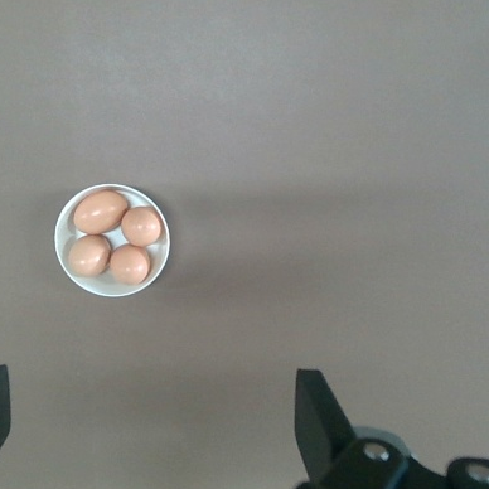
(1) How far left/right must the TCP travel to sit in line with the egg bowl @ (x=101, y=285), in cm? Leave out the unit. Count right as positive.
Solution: -8.0
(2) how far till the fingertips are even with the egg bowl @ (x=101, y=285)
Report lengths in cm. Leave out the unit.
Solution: 35.0
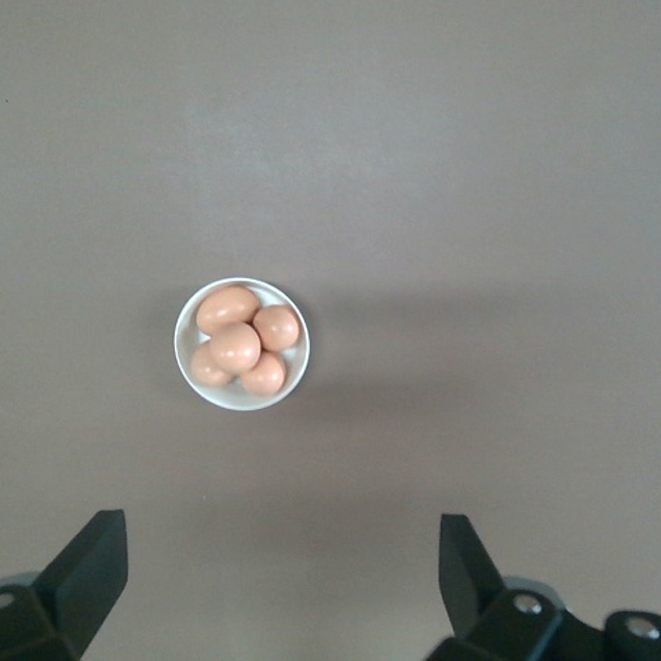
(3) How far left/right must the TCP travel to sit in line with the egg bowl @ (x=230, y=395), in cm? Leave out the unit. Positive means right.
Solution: -7.2
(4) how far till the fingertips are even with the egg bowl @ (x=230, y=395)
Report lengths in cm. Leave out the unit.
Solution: 32.2
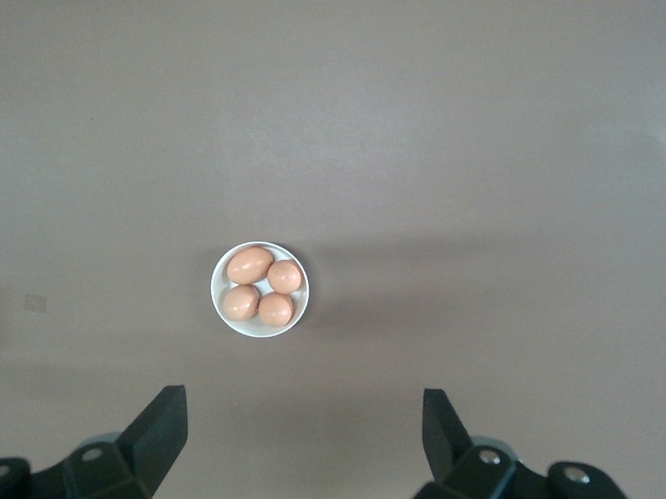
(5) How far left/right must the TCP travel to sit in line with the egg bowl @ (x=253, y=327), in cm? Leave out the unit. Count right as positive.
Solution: -8.9
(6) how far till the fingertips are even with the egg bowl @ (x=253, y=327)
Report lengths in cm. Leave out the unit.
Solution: 33.3
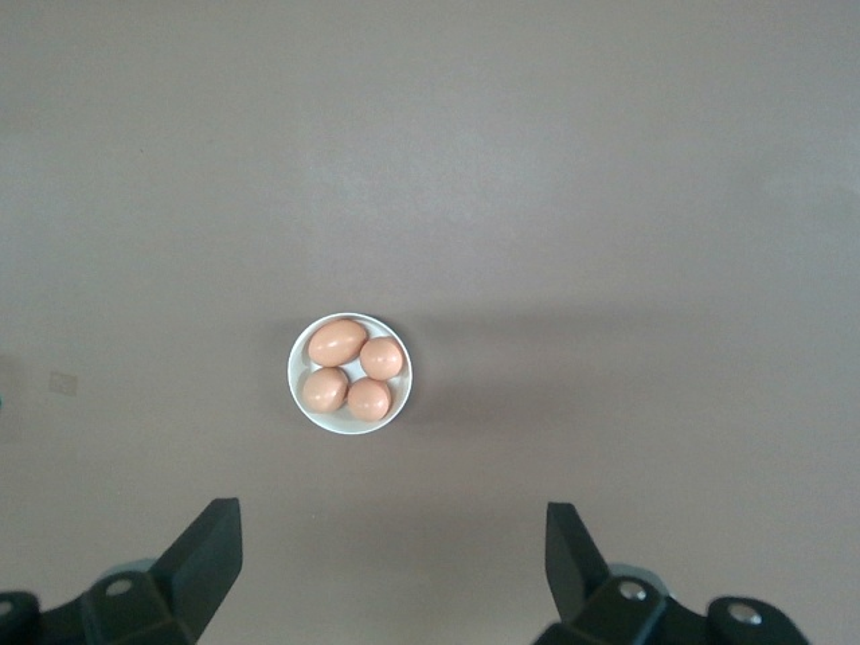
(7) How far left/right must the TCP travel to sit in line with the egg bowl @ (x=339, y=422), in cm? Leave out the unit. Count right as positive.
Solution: -7.8
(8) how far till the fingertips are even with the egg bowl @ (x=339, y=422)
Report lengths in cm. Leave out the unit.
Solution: 34.2
